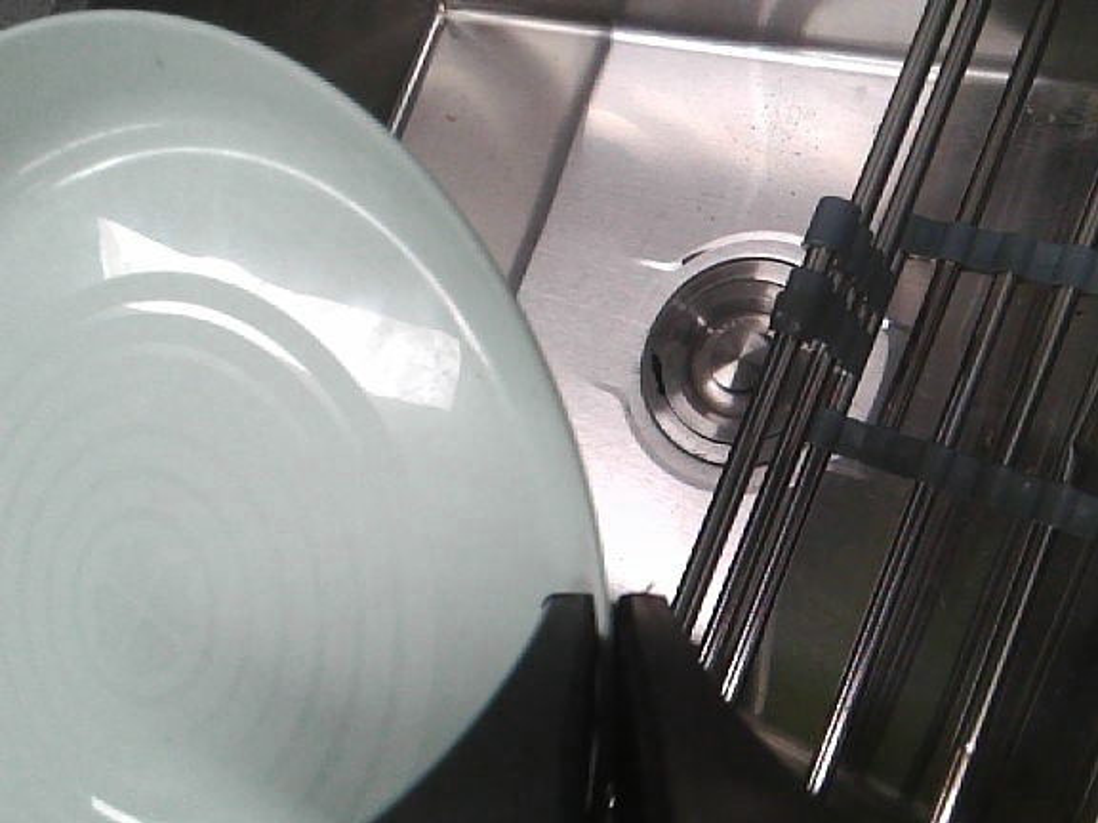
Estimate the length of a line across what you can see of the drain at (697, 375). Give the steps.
True size ≈ 10.3 cm
Endpoints: (678, 446), (730, 259)
Size in the image = √((730 − 678)² + (446 − 259)²) = 194 px
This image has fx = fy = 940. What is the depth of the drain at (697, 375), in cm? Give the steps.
Depth = focal length × true size / size in the image = 940 × 10.3 / 194 = 49.9 cm
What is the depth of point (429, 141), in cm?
60.3
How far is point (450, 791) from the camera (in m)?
0.07
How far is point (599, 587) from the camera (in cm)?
11.7
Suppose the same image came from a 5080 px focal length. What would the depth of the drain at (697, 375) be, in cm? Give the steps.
Depth = focal length × true size / size in the image = 5080 × 10.3 / 194 = 269.7 cm
